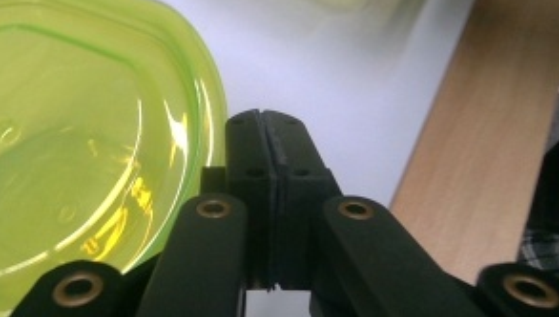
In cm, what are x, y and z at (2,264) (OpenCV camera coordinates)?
(-9.3, 3.6, 12.9)

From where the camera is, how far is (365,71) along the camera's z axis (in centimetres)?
20.8

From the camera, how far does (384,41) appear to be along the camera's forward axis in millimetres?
221

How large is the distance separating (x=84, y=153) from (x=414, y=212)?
13.8 cm

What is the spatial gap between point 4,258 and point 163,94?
88 millimetres

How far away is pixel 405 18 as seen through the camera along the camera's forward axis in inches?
9.16

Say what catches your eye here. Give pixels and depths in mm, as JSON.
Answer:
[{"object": "yellow-green lid", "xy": [8, 147], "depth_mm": 154}]

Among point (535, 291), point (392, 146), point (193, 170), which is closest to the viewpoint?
point (535, 291)

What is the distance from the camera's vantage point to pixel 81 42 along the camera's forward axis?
0.181 m

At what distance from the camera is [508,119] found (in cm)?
21.5

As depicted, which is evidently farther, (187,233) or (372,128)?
(372,128)

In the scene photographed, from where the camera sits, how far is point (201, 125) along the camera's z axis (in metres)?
0.171

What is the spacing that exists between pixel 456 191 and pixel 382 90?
5.7 centimetres

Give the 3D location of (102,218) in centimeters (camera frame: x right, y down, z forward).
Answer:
(-6.6, 2.3, 14.9)

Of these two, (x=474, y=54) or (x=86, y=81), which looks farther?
(x=474, y=54)

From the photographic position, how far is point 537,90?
0.228 m

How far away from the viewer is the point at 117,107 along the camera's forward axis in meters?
0.171

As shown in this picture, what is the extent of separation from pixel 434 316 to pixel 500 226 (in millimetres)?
148
